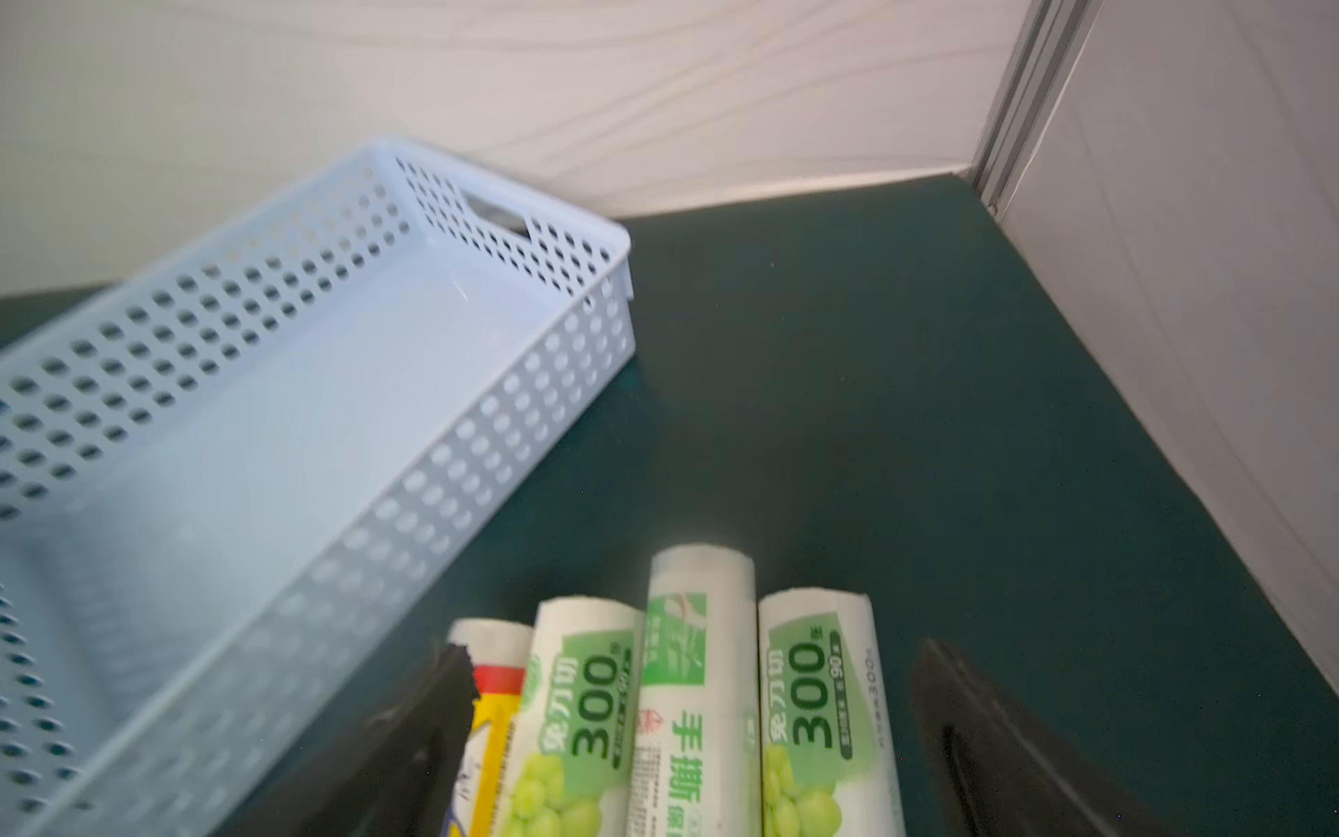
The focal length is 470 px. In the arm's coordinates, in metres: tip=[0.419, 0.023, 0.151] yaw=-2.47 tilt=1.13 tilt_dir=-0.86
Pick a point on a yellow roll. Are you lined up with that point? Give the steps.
Yellow roll: pixel (496, 709)
Spot straight below the gripper: (698, 731)
Offset right in the picture ≈ -0.079 m
Offset up in the picture ≈ 0.008 m
Picture right, in the arm's axes = (cos(yaw), sin(yaw)) = (cos(-2.47), sin(-2.47)) = (-0.783, -0.622)
Picture up, in the arm's axes = (-sin(yaw), cos(yaw)) = (0.622, -0.783)
Move = offset right × picture right + offset up × picture up = -0.079 × (-0.783, -0.622) + 0.008 × (0.622, -0.783) = (0.067, 0.043) m
Goal = tip + move = (0.419, 0.023) + (0.067, 0.043) = (0.486, 0.066) m
Distance to move = √(0.067² + 0.043²) = 0.080 m
Lined up (within 0.02 m)? 0.080 ≥ 0.02, so no
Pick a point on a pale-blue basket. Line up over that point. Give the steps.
Pale-blue basket: pixel (506, 406)
Spot straight below the gripper: (698, 731)
Offset right in the picture ≈ -0.094 m
Offset up in the picture ≈ 0.129 m
Picture right, in the arm's axes = (cos(yaw), sin(yaw)) = (cos(-2.47), sin(-2.47)) = (-0.783, -0.622)
Picture up, in the arm's axes = (-sin(yaw), cos(yaw)) = (0.622, -0.783)
Move = offset right × picture right + offset up × picture up = -0.094 × (-0.783, -0.622) + 0.129 × (0.622, -0.783) = (0.154, -0.043) m
Goal = tip + move = (0.419, 0.023) + (0.154, -0.043) = (0.573, -0.020) m
Distance to move = √(0.154² + (-0.043)²) = 0.160 m
Lined up already (within 0.02 m)? 0.160 ≥ 0.02, so no
